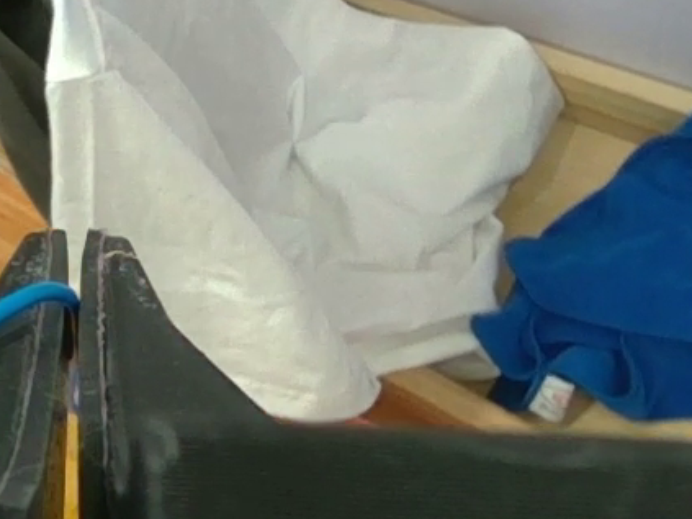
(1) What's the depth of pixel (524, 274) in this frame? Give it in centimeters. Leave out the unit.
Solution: 62.4
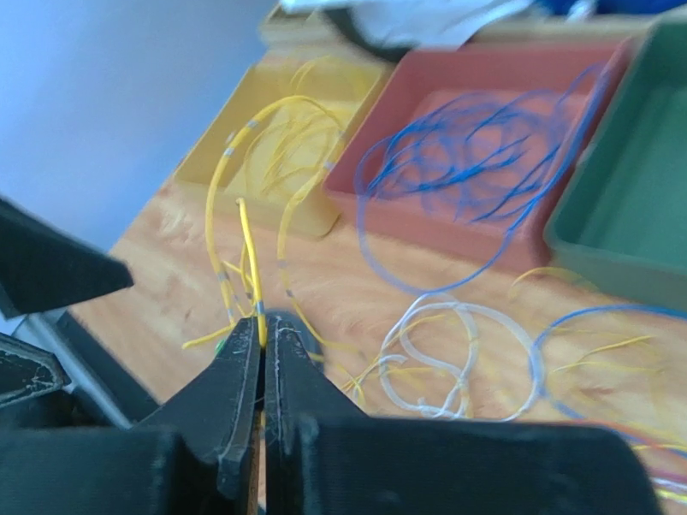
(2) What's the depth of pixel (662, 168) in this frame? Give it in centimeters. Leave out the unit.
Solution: 44.9
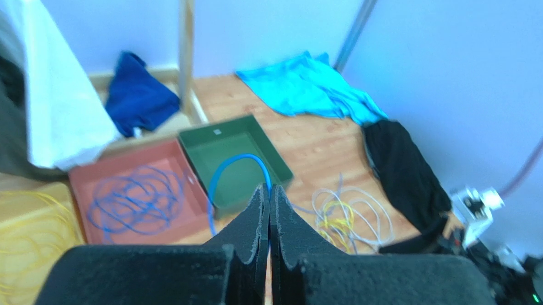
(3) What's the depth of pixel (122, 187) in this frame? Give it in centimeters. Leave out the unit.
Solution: 58.6
